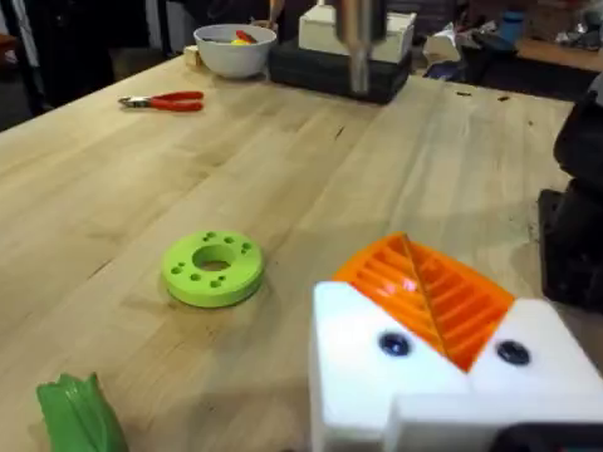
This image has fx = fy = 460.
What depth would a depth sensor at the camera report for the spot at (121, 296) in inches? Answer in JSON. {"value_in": 15.4}
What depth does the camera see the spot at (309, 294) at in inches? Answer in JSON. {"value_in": 15.9}
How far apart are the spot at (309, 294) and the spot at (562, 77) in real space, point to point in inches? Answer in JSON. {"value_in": 61.7}
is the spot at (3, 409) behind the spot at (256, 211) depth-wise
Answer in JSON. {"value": false}
